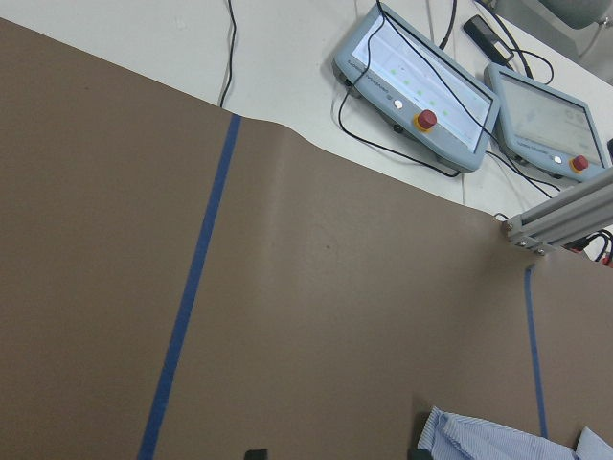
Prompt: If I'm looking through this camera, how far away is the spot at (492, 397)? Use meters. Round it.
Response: Close to 0.46m.

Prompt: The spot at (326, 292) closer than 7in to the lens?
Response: No

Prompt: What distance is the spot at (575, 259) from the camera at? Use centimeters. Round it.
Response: I'd say 62cm.

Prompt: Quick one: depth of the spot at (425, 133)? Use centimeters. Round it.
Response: Roughly 70cm from the viewpoint.

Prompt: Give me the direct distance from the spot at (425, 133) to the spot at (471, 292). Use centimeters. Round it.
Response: 30cm

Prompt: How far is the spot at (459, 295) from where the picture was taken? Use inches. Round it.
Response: It's 19in away.

